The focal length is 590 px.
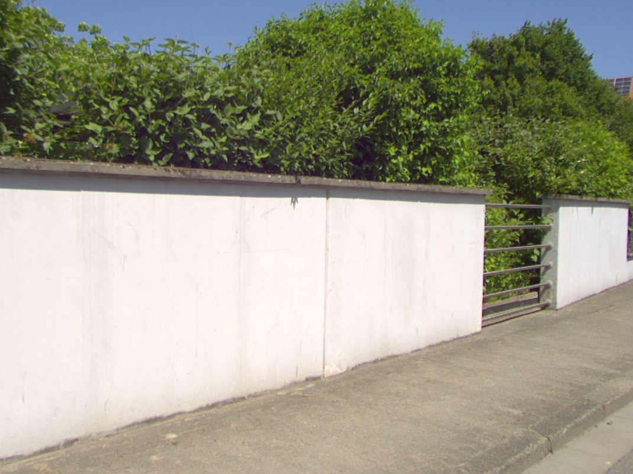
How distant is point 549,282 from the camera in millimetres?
8842

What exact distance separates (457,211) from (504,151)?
10.0ft

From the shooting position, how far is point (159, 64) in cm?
418

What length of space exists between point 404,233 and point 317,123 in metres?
1.31

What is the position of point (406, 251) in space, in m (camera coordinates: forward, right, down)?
(5.75, 0.82, 0.12)

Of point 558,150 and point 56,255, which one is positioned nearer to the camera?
point 56,255

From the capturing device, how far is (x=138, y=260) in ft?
11.4

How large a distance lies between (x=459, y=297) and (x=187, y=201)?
370 cm

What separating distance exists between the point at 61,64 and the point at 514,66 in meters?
33.5

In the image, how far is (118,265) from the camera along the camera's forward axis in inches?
134

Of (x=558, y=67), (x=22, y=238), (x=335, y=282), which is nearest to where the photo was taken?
(x=22, y=238)

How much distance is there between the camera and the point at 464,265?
6.54 meters

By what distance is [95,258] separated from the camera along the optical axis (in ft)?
10.8

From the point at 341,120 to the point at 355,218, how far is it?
1280 millimetres

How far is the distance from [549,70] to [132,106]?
38559mm

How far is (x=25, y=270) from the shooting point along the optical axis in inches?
116

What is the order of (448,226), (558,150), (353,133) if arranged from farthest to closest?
(558,150), (448,226), (353,133)

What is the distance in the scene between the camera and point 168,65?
3817 mm

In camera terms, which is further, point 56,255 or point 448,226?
point 448,226

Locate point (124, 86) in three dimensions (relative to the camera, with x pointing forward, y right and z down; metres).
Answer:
(3.97, -1.35, -1.03)

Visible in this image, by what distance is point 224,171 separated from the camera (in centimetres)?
392

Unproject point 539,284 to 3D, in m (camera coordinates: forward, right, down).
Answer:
(8.49, 2.89, 0.60)
